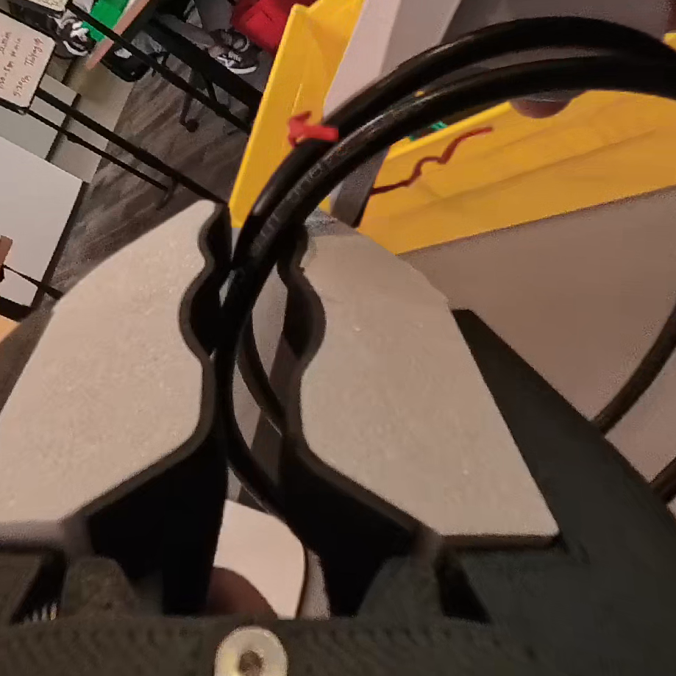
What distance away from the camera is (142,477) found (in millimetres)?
68

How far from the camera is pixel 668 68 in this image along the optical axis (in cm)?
10.3

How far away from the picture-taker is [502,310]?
338mm

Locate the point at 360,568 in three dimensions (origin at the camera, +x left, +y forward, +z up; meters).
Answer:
(-0.002, 0.076, -0.026)

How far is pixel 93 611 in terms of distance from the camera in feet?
0.187

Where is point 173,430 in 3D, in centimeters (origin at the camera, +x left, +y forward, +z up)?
(2.1, 7.4, -1.1)

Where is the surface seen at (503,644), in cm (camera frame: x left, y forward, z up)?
(-1.3, 5.7, -2.5)

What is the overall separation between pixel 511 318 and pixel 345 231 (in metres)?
0.236

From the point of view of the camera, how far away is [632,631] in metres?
0.064

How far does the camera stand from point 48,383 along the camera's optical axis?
0.077 m

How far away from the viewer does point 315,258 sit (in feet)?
0.344

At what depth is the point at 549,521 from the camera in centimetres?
7.1

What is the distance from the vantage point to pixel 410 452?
0.076 m
